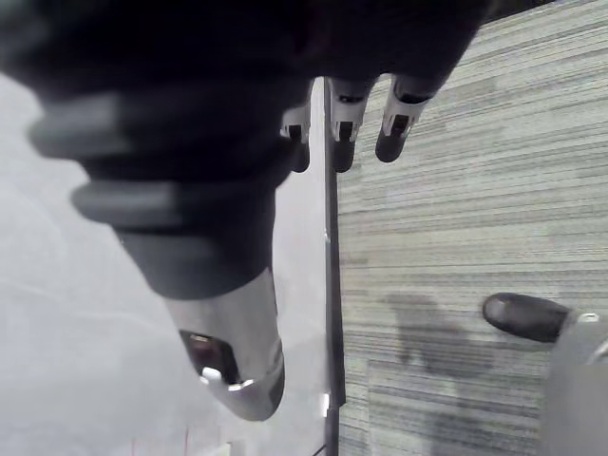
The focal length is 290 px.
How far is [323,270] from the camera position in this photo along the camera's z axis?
0.707 m

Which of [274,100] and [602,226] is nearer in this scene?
[274,100]

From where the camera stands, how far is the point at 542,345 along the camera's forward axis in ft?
1.614

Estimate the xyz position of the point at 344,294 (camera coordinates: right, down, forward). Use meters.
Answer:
(0.115, 0.134, 0.675)

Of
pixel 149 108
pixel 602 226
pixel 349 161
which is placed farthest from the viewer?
pixel 602 226

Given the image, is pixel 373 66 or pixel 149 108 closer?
pixel 149 108

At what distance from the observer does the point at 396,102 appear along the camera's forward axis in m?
0.115

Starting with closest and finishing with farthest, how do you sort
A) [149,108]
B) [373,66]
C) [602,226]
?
[149,108]
[373,66]
[602,226]

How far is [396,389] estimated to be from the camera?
0.581 metres

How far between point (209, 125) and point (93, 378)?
294 millimetres

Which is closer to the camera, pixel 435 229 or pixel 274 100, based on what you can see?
pixel 274 100

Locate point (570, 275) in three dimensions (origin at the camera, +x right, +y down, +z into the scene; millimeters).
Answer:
(477, 67, 494)

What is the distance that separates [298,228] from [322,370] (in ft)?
1.047

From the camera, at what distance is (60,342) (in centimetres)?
22.8

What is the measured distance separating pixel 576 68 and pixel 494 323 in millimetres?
526

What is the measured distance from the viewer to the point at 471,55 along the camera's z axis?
0.659 metres

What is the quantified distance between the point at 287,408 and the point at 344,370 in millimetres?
177

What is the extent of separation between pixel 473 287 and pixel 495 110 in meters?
0.376

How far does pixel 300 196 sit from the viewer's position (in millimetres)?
658

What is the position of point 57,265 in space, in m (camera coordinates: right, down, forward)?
(-0.192, 0.023, 0.232)

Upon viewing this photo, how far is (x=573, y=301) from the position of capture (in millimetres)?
485

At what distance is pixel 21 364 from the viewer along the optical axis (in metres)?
0.204

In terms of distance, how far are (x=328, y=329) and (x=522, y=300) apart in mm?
374
